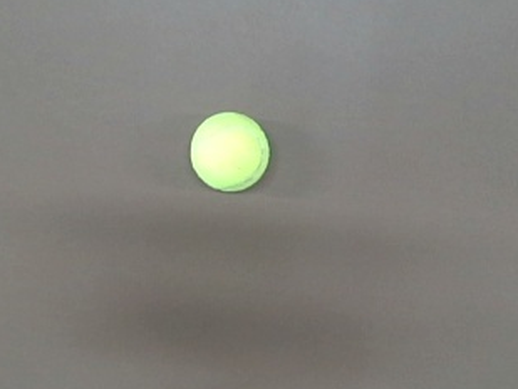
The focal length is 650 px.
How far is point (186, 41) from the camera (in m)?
0.56
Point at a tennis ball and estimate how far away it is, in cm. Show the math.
Pixel: (230, 146)
Endpoints: (191, 152), (269, 152)
Span in the image = 269 - 191 = 78 px
Actual span ≈ 6.3 cm
Depth = focal length × actual span / span in the image = 650 × 6.3 / 78 = 52.5 cm
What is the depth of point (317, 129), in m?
0.57
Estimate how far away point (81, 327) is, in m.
0.62
